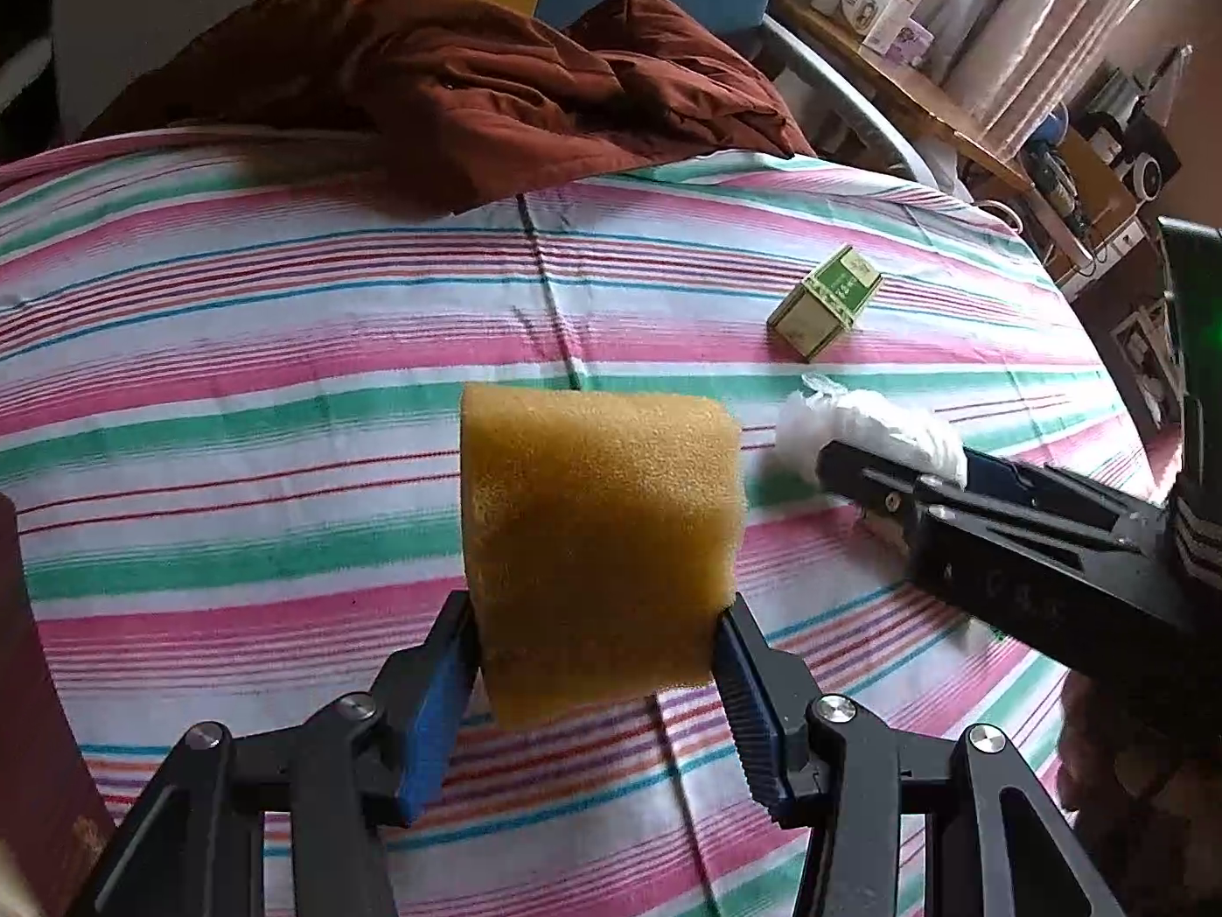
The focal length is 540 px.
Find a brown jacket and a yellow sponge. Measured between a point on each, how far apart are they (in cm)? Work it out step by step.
Brown jacket: pixel (457, 87), depth ≈ 18.6 cm
Yellow sponge: pixel (601, 542), depth ≈ 9.2 cm
Gap in the image plane ≈ 18.6 cm
Depth gap = 18.6 - 9.2 = 9.4 cm
Distance = √(gap in the image plane² + depth gap²) = √(18.6² + 9.4²) = 20.8 cm
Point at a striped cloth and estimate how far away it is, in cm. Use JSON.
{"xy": [247, 375], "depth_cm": 15.3}
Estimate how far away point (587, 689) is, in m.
0.099
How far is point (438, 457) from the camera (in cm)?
16.2
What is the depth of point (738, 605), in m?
0.104
